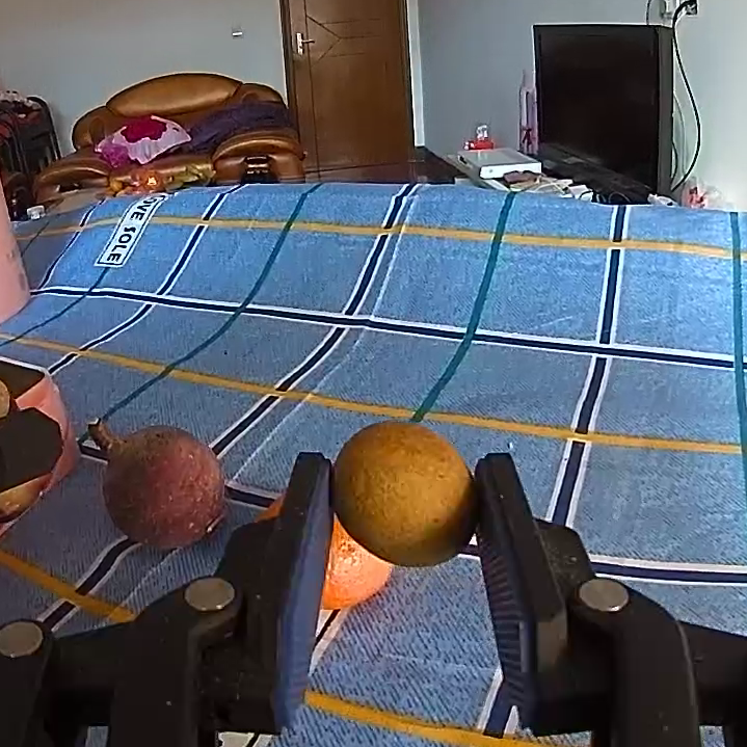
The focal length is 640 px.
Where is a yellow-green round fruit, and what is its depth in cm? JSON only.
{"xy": [404, 499], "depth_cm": 10.5}
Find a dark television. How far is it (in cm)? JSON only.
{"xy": [601, 77], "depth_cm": 167.5}
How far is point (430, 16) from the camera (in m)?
3.938
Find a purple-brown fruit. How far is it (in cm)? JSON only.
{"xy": [162, 480], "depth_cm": 21.4}
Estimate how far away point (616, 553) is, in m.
0.211
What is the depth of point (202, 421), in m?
0.309
